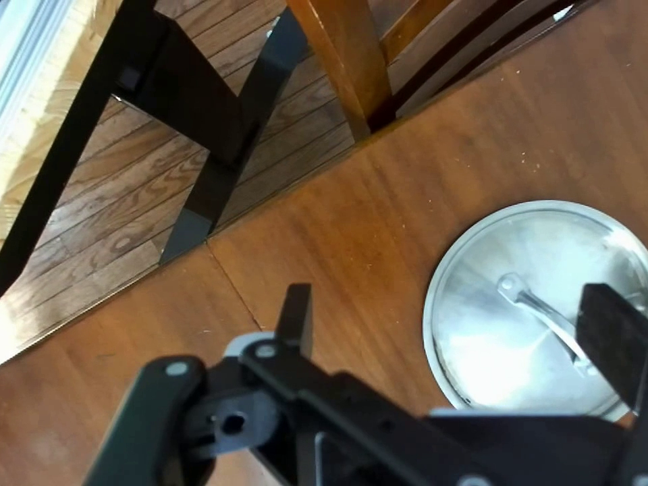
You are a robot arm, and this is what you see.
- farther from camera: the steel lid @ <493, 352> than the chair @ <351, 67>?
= Yep
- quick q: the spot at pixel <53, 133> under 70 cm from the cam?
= Yep
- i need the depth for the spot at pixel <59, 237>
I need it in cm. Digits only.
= 123.5
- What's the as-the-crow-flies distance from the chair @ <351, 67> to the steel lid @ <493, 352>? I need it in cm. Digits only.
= 24.1
